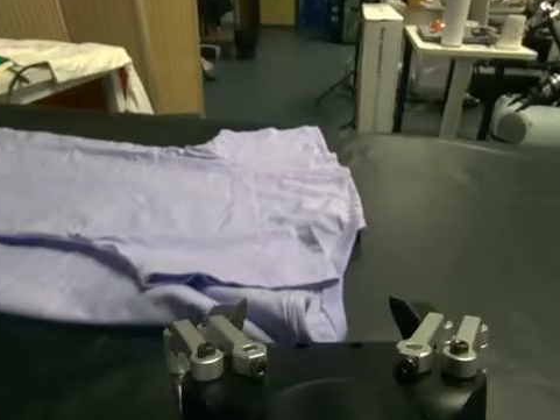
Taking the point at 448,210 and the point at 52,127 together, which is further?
the point at 52,127

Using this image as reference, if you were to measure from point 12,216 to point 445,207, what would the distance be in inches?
17.58

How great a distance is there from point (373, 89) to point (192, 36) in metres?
1.714

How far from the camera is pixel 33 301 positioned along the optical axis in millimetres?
299

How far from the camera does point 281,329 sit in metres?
0.265

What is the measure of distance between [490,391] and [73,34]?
2.599 m

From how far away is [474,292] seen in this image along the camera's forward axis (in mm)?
300

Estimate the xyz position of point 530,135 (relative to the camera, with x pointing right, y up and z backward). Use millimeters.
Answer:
(1591, 473, -2337)

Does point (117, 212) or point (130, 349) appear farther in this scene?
point (117, 212)

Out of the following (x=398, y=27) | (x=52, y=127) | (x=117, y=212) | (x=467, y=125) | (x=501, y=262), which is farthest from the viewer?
(x=467, y=125)

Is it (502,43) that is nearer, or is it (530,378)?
(530,378)

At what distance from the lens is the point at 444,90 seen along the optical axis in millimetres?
3233

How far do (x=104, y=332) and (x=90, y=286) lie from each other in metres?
0.047

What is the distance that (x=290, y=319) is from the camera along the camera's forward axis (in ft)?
0.863

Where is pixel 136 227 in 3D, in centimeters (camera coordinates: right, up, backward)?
(-13.6, -1.7, -37.4)

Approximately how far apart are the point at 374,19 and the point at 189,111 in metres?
1.829

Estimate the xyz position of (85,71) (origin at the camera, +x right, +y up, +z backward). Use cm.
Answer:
(-52.5, 37.5, -106.9)

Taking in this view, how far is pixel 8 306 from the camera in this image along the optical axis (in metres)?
0.296

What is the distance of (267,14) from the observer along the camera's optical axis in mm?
6941

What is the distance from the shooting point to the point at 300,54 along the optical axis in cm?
502.3

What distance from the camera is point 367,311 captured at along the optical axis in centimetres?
28.7

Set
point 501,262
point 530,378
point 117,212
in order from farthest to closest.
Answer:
point 117,212, point 501,262, point 530,378

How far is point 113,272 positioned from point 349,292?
0.637 ft
